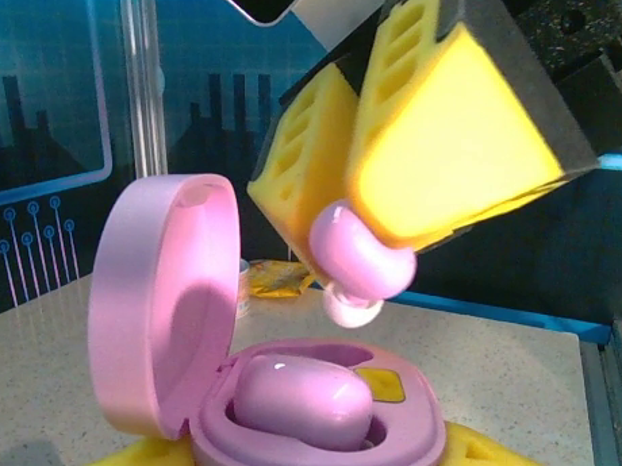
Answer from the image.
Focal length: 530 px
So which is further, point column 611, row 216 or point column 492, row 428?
Point column 611, row 216
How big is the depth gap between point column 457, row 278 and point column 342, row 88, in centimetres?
62.2 cm
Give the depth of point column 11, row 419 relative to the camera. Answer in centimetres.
47.2 cm
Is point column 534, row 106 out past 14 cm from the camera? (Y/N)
N
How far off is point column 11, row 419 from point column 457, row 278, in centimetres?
57.8 cm
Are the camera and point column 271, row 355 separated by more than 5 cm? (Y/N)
Y
